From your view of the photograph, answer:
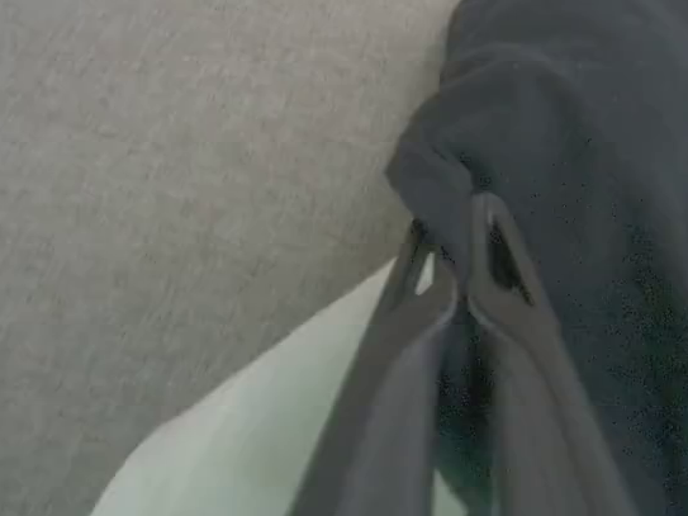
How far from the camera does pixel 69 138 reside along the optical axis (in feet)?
0.66

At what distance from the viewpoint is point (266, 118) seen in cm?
21.4

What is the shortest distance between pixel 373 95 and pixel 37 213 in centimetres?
11.1

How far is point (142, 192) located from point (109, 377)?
0.06 metres

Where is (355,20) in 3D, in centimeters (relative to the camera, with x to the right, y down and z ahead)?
(0.4, -9.4, 24.0)

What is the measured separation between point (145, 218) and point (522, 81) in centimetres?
11.5

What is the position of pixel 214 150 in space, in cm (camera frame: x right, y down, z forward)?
(-4.1, -3.5, 20.5)

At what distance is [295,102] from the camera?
0.715 feet

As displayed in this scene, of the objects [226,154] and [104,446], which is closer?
[104,446]

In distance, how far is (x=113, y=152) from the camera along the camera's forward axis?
200 mm

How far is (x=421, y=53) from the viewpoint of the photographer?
0.23m

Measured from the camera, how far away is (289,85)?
221 millimetres

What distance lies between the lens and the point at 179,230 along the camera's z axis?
0.19m

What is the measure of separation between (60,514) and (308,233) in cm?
9.1

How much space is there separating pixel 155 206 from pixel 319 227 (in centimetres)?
4.9

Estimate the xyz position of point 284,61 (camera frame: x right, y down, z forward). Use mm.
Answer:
(-22, -72, 225)

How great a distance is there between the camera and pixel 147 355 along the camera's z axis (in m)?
0.18

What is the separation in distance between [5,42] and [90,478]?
14.2cm

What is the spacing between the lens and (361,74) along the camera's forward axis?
0.743 feet

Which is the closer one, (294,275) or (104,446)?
(104,446)
